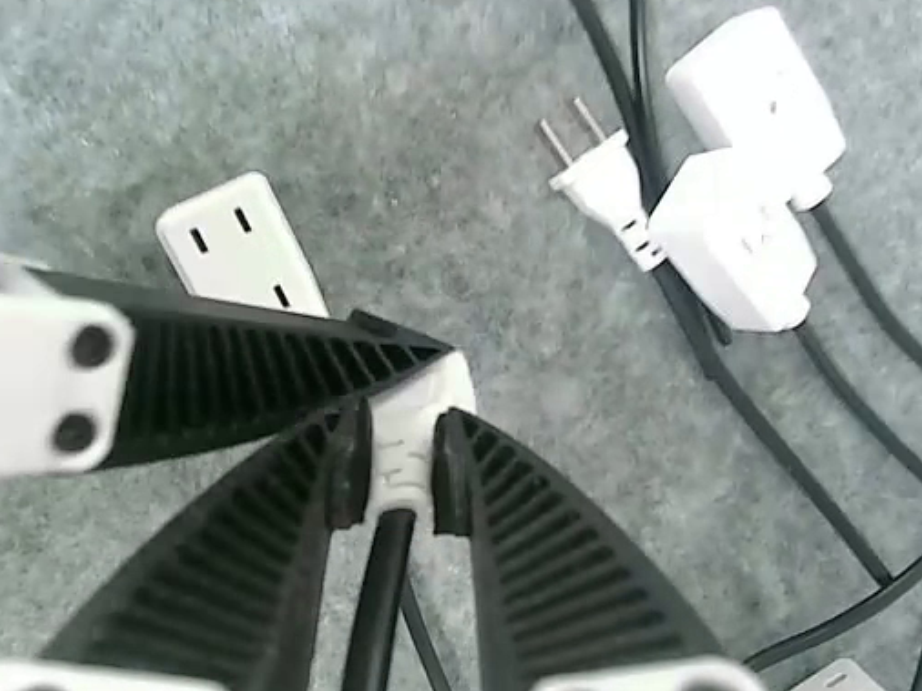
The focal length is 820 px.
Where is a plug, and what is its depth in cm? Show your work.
Pixel: (746, 88)
Endpoints: (712, 32), (817, 203)
Span in the image = √((817 - 712)² + (203 - 32)²) = 201 px
True span ≈ 5.8 cm
Depth = focal length · true span / span in the image = 820 · 5.8 / 201 = 23.7 cm
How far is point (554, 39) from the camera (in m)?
0.24
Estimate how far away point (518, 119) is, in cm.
24.2
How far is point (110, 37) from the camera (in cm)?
22.3
